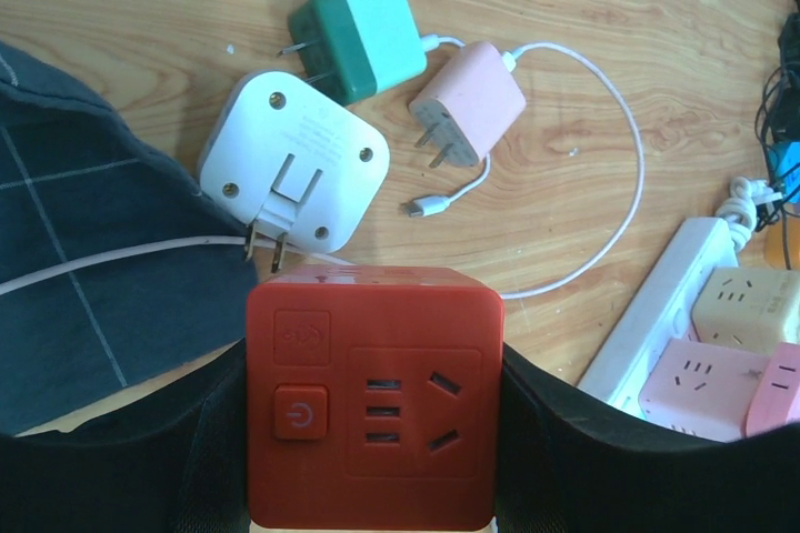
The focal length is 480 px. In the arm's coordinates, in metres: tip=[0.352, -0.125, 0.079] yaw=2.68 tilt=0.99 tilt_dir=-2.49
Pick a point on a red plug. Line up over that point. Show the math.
Red plug: at (375, 341)
Going straight down, the gripper lands at: (290, 309)
Offset right in the image ≈ -0.023 m (as if seen from straight overhead; perspective puts the point's pixel right of the landing spot)
Offset up in the image ≈ 0.004 m
Image right, in the arm's axes = (cos(yaw), sin(yaw)) = (cos(2.68), sin(2.68)) = (-0.895, 0.445)
Image up, in the arm's axes = (-sin(yaw), cos(yaw)) = (-0.445, -0.895)
Move = offset right × image right + offset up × image up = -0.023 × (-0.895, 0.445) + 0.004 × (-0.445, -0.895) = (0.019, -0.014) m
New position = tip + move = (0.352, -0.125) + (0.019, -0.014) = (0.371, -0.139) m
Length of the move = √(0.019² + (-0.014)²) = 0.024 m
Lined up before moving (within 0.02 m)? 0.024 ≥ 0.02, so no
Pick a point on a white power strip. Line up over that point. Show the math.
White power strip: at (656, 319)
Going straight down, the gripper lands at: (290, 309)
Offset right in the image ≈ 0.265 m
Offset up in the image ≈ -0.017 m
Image right, in the arm's axes = (cos(yaw), sin(yaw)) = (cos(2.68), sin(2.68)) = (-0.895, 0.445)
Image up, in the arm's axes = (-sin(yaw), cos(yaw)) = (-0.445, -0.895)
Move = offset right × image right + offset up × image up = 0.265 × (-0.895, 0.445) + (-0.017) × (-0.445, -0.895) = (-0.230, 0.133) m
New position = tip + move = (0.352, -0.125) + (-0.230, 0.133) = (0.122, 0.008) m
Length of the move = √((-0.230)² + 0.133²) = 0.266 m
Lined up before moving (within 0.02 m)? 0.266 ≥ 0.02, so no
